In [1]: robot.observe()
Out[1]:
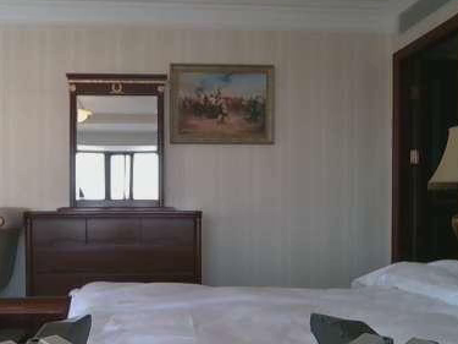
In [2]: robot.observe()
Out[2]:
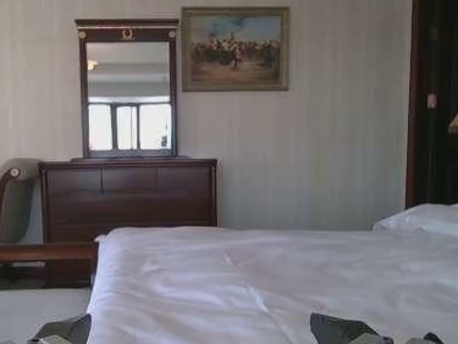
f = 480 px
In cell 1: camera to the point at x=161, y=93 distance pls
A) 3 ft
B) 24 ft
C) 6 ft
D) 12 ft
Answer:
D
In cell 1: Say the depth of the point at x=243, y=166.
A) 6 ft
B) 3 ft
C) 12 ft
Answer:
C
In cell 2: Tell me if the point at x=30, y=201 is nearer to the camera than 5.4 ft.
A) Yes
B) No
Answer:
B
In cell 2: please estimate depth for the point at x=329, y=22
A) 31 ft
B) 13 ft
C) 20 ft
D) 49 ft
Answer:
B
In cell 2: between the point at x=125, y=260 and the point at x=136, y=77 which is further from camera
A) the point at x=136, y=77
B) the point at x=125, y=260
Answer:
A
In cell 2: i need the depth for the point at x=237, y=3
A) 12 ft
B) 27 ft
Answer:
A
